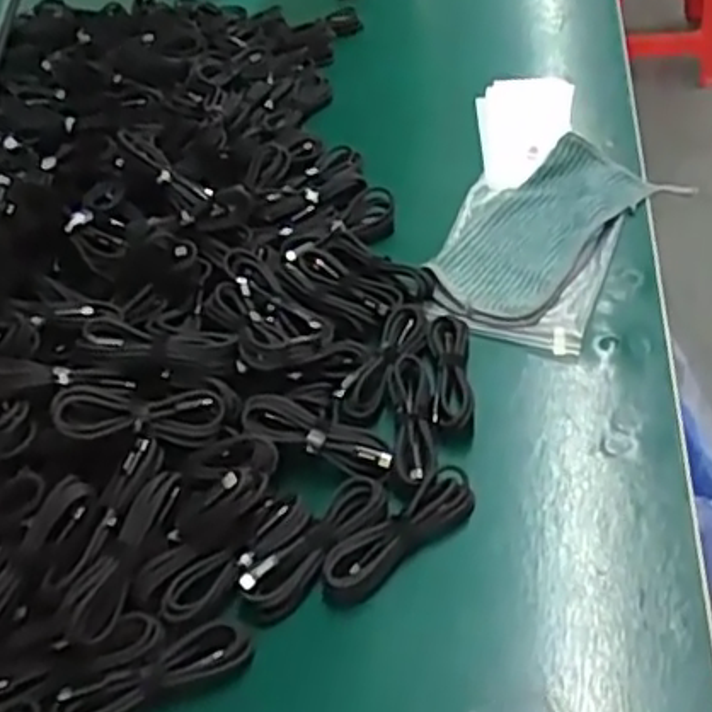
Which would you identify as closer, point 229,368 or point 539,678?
point 539,678

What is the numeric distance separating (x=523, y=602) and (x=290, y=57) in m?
0.685

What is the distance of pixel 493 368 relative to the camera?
2.439 feet

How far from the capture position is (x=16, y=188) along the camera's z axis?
0.792 m

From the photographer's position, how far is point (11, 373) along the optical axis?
25.81 inches

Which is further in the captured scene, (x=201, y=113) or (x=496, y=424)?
(x=201, y=113)

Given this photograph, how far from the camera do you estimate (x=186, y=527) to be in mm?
648

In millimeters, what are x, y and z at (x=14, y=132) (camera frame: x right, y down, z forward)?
(-326, -218, 945)

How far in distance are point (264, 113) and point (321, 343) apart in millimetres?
359

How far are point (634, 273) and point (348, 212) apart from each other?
10.72 inches

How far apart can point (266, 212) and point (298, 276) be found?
10.0cm

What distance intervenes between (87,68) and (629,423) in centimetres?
69.7

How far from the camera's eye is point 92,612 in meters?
0.639

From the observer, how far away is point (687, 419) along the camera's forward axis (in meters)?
1.275

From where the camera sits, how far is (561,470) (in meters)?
0.674

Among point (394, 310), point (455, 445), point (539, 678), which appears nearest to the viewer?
point (539, 678)

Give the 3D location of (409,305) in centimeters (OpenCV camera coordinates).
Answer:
(4.4, -4.2, 77.9)

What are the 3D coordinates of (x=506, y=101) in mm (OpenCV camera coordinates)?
(159, -269, 977)

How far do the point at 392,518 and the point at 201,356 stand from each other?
0.183 m

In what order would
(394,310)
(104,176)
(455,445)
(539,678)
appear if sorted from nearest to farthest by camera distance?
(539,678) < (455,445) < (394,310) < (104,176)

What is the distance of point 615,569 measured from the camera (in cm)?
61.7

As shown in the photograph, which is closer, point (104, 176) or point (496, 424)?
point (496, 424)

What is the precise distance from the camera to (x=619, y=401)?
698 millimetres
